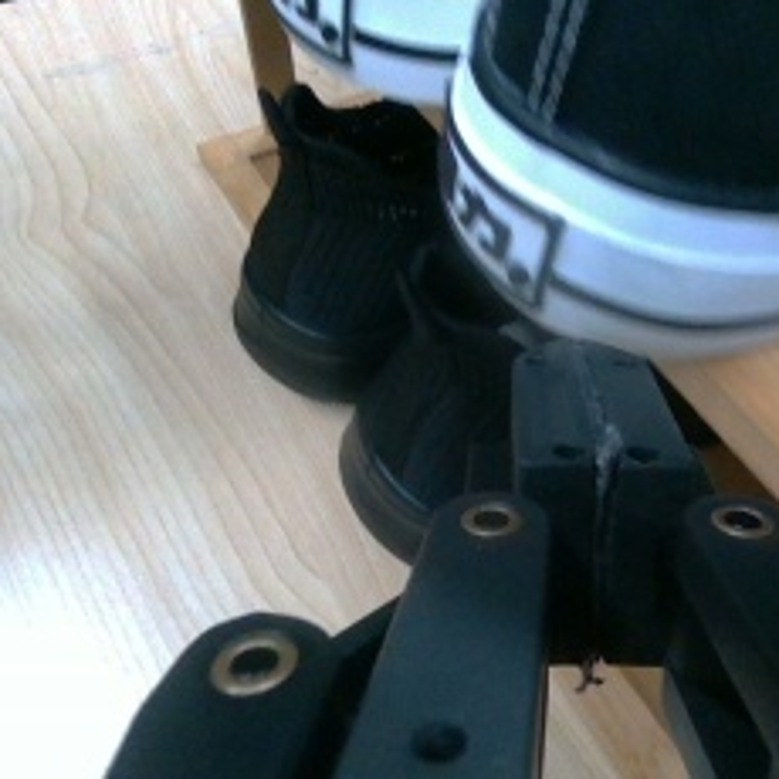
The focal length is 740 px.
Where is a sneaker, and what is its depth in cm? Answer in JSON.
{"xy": [350, 218], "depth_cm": 25.2}
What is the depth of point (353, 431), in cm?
26.6
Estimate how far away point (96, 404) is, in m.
0.309
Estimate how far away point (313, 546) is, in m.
0.286
